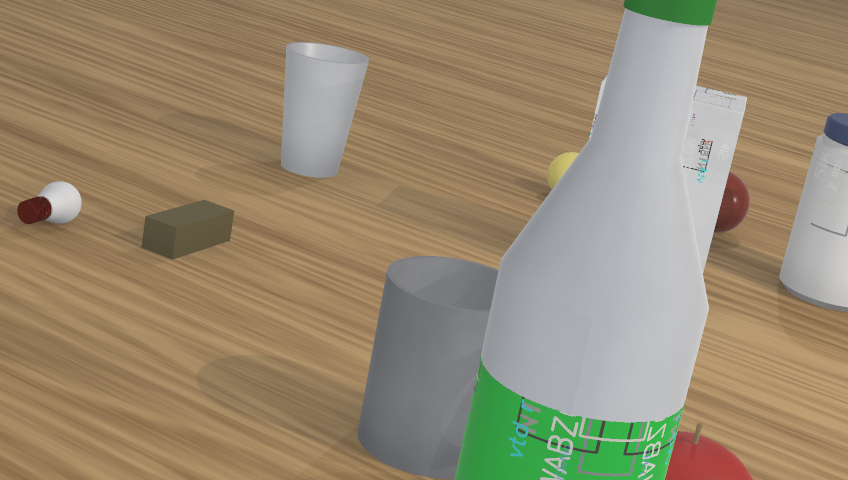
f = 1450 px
The bulb at 51,204 from the mug at 425,363, distance? Report lengths in cm. Approx. 37.2 cm
Estimate how far from the lens the cup at 319,106 is. Report lengths in cm. Approx. 121.1 cm
Depth reading at the block at 187,229? Report lengths in cm. Approx. 99.5 cm
Determine whether the mug at 425,363 is positioned at a distance of less than 100 cm from the camera. (Y/N) Y
Tell me how far into the scene the bulb at 51,204 sits, measured from the camera. Report lengths in cm. Approx. 99.3 cm
